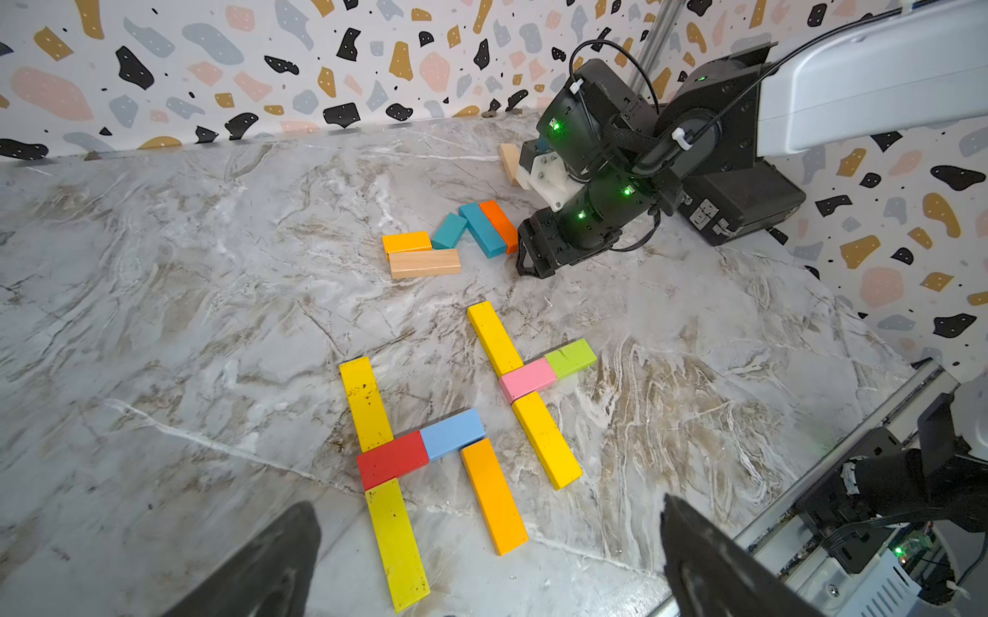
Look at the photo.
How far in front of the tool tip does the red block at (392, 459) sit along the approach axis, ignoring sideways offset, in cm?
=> 16.8 cm
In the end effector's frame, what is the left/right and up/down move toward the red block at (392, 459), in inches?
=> left 3.4 in, down 6.3 in
